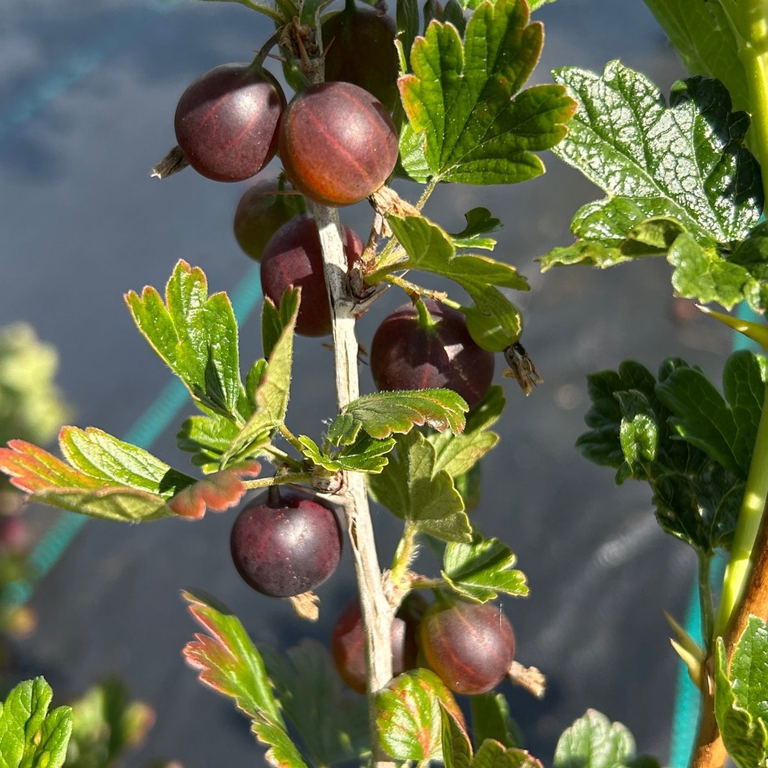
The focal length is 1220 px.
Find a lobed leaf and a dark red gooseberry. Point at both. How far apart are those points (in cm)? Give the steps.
Lobed leaf: pixel (192, 336), depth ≈ 16.6 cm
Dark red gooseberry: pixel (430, 354), depth ≈ 17.4 cm
Gap in the image plane ≈ 3.3 cm
Depth gap = 17.4 - 16.6 = 0.8 cm
Straight-line distance = √(gap in the image plane² + depth gap²) = √(3.3² + 0.8²) = 3.4 cm
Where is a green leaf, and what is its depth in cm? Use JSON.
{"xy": [661, 448], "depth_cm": 17.8}
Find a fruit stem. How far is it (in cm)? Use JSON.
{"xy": [279, 480], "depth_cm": 16.5}
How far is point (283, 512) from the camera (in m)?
0.172
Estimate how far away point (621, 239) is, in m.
0.147
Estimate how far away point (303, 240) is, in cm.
17.1
